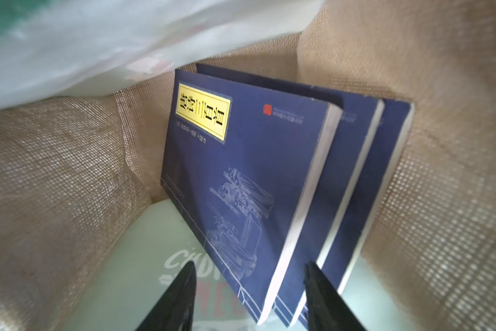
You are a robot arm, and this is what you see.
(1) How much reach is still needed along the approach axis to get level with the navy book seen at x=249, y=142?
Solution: Looks like 6.6cm.
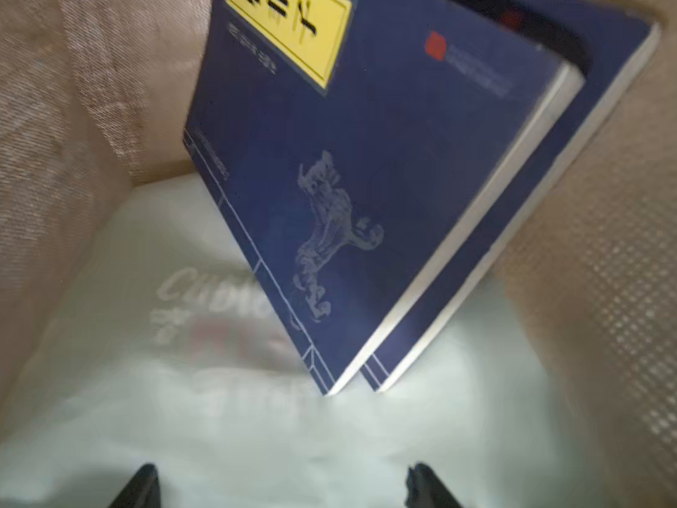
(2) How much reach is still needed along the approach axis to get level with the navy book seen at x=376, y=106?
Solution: Looks like 7.8cm.
